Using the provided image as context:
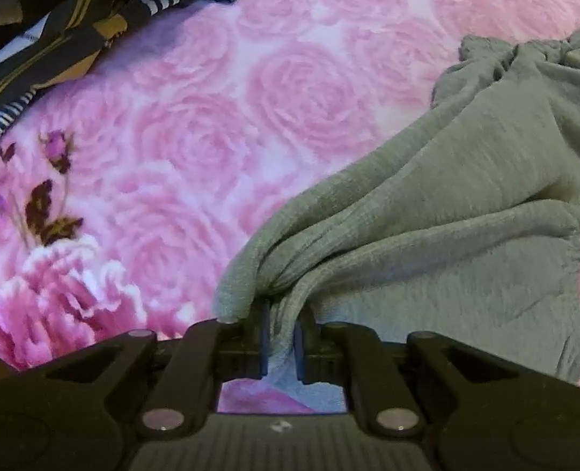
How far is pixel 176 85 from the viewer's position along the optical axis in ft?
1.19

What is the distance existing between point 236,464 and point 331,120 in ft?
1.07

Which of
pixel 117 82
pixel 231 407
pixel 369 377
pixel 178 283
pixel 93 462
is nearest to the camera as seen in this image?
pixel 93 462

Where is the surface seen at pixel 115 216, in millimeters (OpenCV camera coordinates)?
(-143, -15, 312)

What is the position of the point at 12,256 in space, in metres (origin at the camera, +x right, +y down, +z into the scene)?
(-0.244, 0.021, 0.297)

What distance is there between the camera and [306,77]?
14.46 inches

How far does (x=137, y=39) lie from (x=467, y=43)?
355mm

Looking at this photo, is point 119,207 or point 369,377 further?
point 119,207

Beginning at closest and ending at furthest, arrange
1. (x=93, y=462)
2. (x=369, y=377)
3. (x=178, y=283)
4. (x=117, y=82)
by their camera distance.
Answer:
(x=93, y=462)
(x=369, y=377)
(x=178, y=283)
(x=117, y=82)

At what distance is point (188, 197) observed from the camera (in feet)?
1.04

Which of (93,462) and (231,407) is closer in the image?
(93,462)

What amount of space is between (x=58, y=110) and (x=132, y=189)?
139 millimetres

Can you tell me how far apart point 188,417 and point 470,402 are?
0.168 feet

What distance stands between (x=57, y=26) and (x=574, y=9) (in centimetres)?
69.7

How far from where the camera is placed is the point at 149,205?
315 mm

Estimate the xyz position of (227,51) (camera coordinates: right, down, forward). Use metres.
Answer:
(-0.063, -0.186, 0.381)

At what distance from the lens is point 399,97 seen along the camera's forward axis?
0.36 m

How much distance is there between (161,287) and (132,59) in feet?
0.82

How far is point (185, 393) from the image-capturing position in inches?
2.79

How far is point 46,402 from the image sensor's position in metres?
0.06

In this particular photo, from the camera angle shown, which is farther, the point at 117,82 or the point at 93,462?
the point at 117,82

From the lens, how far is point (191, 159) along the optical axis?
33.2 cm

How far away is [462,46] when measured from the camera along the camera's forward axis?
0.37 metres
